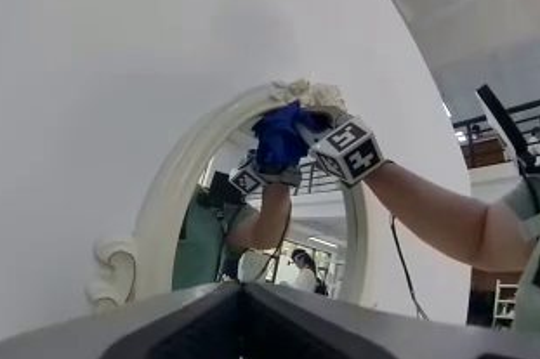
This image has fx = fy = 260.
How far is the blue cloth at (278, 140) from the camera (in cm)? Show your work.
True size ≈ 14.1 cm
Endpoints: (258, 166), (303, 110)
Size in the image = √((303 − 258)² + (166 − 110)²) = 72 px
Distance = focal length × true size ÷ size in the image = 260 × 14.1 ÷ 72 = 50.9 cm
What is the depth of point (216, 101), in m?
0.45
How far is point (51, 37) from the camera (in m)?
0.32
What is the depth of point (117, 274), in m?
0.29
